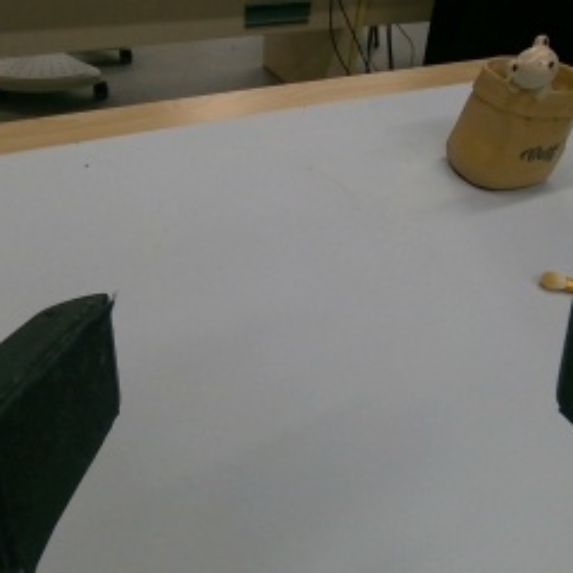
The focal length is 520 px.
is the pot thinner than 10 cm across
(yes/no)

yes

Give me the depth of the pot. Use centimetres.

35.7 cm

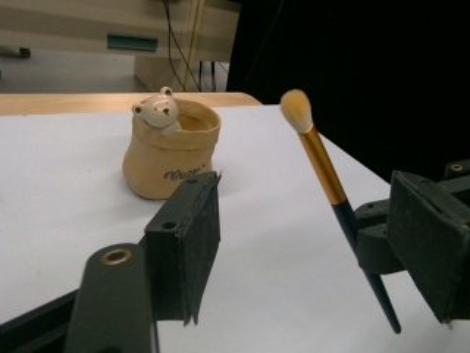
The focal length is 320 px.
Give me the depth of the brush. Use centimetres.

12.2 cm

